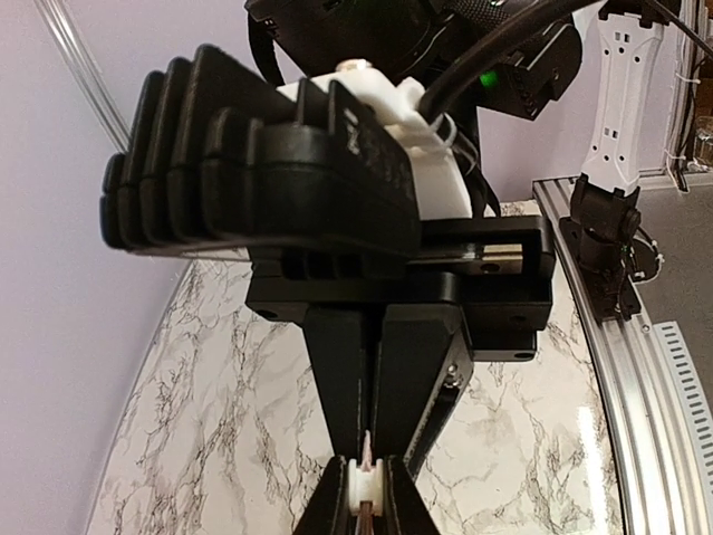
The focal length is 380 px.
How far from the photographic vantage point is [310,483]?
38.2 cm

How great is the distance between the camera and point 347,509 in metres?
0.08

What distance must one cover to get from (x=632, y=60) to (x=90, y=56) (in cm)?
82.0

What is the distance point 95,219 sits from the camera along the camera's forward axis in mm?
560

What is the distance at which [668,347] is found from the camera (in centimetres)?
34.4

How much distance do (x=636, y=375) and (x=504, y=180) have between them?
0.41 m

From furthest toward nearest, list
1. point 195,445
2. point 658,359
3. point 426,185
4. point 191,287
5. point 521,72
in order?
point 191,287
point 195,445
point 658,359
point 521,72
point 426,185

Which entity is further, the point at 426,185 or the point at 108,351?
the point at 108,351

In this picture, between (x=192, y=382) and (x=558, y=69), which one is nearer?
(x=558, y=69)

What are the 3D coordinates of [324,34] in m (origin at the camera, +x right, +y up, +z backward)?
(-0.011, 0.079, -0.110)

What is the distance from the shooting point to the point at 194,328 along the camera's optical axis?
0.62 m

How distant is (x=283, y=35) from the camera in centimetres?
11.4

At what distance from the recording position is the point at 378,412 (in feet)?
0.32

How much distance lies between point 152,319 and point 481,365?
0.60 meters

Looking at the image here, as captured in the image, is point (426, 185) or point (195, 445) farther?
point (195, 445)

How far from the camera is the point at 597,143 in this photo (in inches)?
13.40

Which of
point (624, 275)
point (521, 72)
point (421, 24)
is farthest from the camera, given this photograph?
point (624, 275)

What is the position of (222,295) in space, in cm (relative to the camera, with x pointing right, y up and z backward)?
(-24.6, -5.0, -66.2)

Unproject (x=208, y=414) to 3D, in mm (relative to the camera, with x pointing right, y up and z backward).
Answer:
(-215, -211, -486)

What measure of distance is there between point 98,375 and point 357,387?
62.2 cm

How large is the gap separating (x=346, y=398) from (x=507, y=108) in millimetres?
158

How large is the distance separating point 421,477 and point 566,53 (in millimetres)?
392

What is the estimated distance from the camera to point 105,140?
1.925ft
